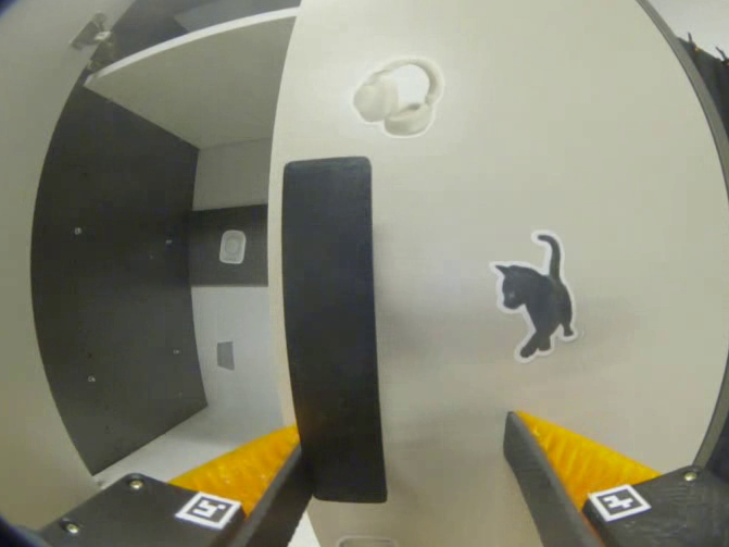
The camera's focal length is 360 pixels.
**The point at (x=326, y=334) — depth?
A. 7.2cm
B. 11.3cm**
B. 11.3cm

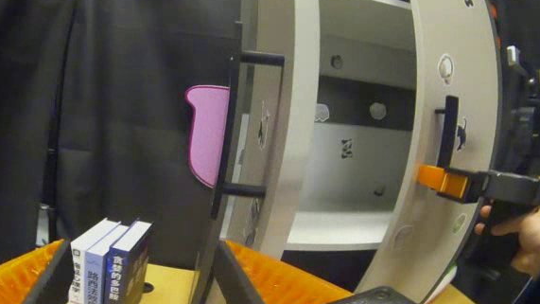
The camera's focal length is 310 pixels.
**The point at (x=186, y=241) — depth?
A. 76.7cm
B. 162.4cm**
A. 76.7cm

